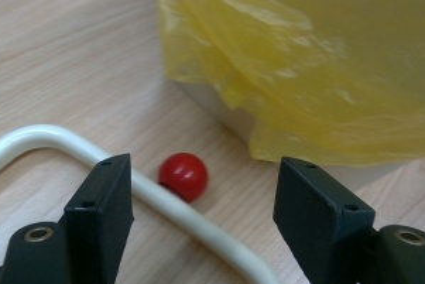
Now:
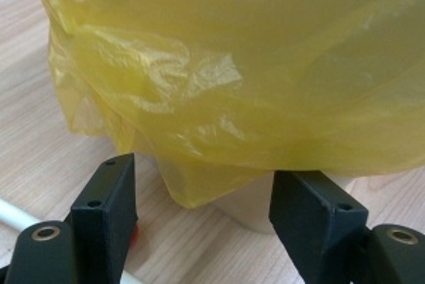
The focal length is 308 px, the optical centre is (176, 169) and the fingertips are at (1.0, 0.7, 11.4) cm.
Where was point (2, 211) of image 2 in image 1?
[75, 145]
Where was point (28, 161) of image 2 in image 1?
[99, 102]
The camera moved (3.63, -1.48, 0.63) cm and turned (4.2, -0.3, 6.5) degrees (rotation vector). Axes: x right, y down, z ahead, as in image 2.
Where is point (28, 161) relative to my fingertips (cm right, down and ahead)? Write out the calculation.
Match in image 1: (99, 102)
Lens distortion: small
Without the rotation = (99, 102) rotated by (-4.2, 0.3, -6.5) degrees = (96, 134)
Disparity in x = 96 - 28 = 68 px
Pixels from centre = 96 - 176 = -80 px
Depth = (focal length * move right - pixels from centre * move ahead) / disparity = (308 * 3.63 - (-80) * 0.63) / 68 = (1118.04 - (-50.4)) / 68 = 1168.44 / 68 = 17.2 cm
Right of the camera = (x - centre x) * depth / focal length = (28 - 176) * 17.2 / 308 = -8.3 cm
Down from the camera = (y - centre y) * depth / focal length = (161 - 169) * 17.2 / 308 = -0.4 cm
Offset = (right, down, depth) - fingertips = (-8.3, -0.4, 17.2) - (1.0, 0.7, 11.4) = (-9.3, -1.1, 5.8) cm
Would closing now pinch that exact spot? no
